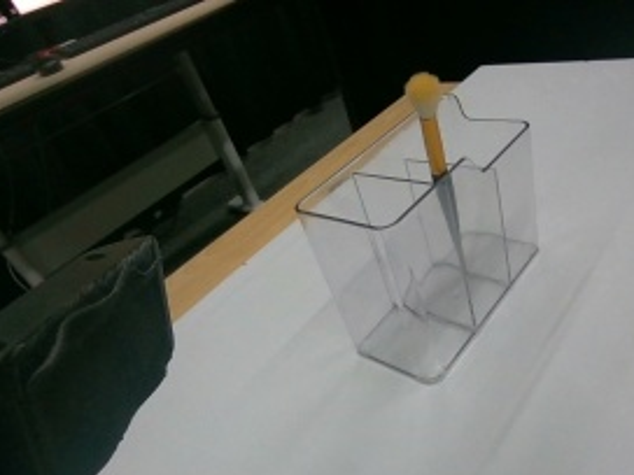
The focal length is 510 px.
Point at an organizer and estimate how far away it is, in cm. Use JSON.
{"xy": [423, 243], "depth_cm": 22.6}
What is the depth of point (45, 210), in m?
1.485
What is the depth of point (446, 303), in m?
0.255
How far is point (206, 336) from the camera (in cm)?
35.4
